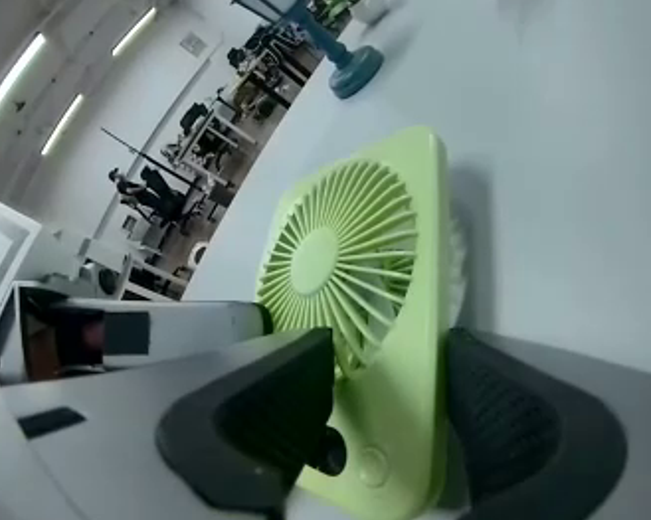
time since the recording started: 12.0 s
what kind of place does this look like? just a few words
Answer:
an office or lab
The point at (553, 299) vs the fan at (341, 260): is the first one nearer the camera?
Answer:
yes
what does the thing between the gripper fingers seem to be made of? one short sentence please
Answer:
it looks like it's made of plastic.
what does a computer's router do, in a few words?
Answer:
passes data between networks
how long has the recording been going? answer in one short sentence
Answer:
it has been going for 12.0 s.
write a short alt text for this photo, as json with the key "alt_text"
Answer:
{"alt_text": "a light green fan between two dark gripper fingers, with a room of desks and a seated person in the background"}
